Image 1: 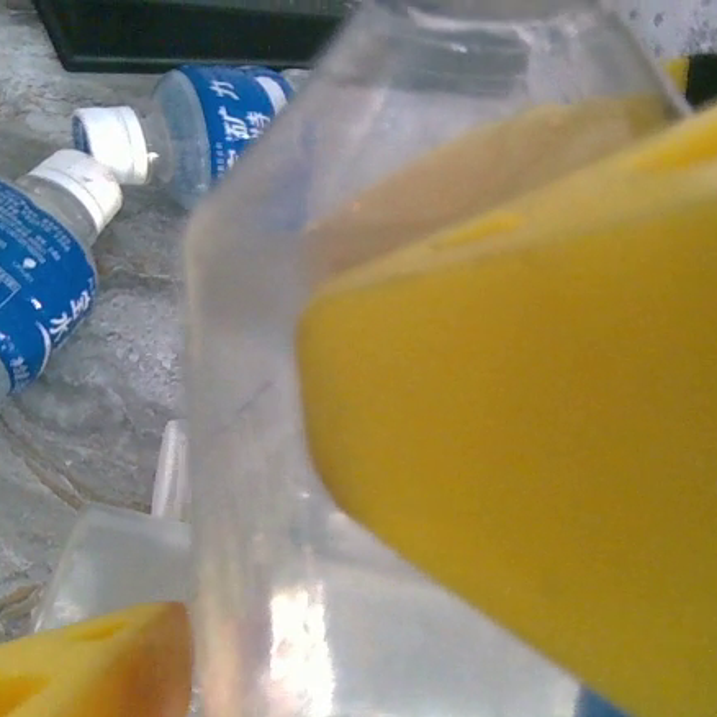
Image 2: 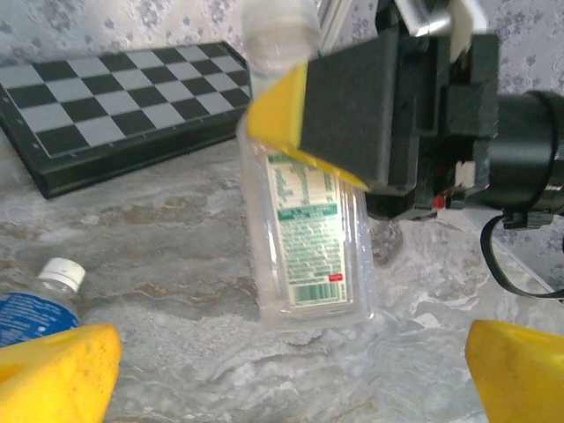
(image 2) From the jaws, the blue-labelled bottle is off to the left as seen in the photo.
